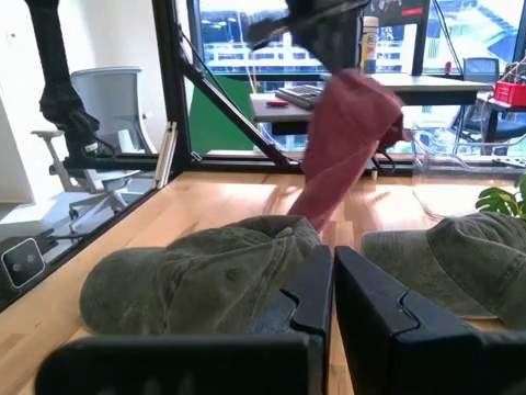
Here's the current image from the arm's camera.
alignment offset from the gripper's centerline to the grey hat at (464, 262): Right 15.6 centimetres, down 13.3 centimetres.
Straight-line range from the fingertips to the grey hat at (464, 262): 30.1 centimetres.
